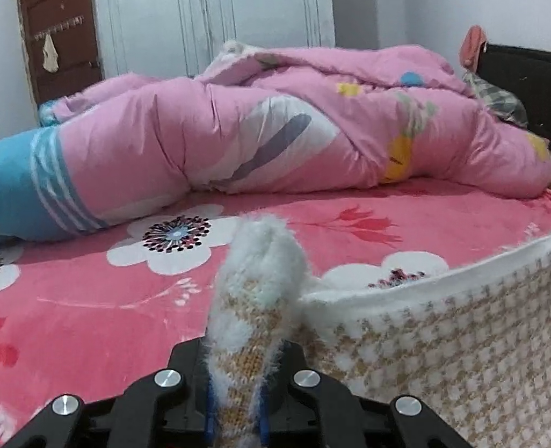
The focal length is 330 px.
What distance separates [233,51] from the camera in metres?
1.104

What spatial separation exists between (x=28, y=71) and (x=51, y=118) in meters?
2.196

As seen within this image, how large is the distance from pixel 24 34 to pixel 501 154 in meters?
3.217

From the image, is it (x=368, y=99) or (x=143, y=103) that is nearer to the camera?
(x=143, y=103)

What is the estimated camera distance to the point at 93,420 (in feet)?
0.198

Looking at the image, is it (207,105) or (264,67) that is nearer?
(207,105)

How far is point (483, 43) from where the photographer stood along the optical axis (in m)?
1.162

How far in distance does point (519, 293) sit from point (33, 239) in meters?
0.752

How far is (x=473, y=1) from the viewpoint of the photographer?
124.5 cm

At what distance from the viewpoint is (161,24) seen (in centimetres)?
187.6

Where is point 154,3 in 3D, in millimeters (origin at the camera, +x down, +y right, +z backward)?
(-1539, -781, -1798)

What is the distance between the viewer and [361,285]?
1.411 ft

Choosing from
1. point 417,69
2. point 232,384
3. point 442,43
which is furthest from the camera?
point 442,43

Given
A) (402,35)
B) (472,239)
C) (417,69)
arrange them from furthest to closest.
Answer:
(402,35)
(417,69)
(472,239)

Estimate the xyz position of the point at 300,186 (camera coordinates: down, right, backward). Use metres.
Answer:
(-0.077, 0.052, -0.679)

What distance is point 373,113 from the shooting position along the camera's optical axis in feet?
2.073

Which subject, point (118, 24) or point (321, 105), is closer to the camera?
point (321, 105)

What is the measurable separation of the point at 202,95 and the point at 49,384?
555 millimetres

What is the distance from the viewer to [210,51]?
196.4 centimetres

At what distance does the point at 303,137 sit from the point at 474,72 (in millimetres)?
1263

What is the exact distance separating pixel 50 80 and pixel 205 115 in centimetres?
245.4

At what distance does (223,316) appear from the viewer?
0.298 feet

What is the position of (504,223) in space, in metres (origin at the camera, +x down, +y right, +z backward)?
(-0.005, 0.462, -0.547)
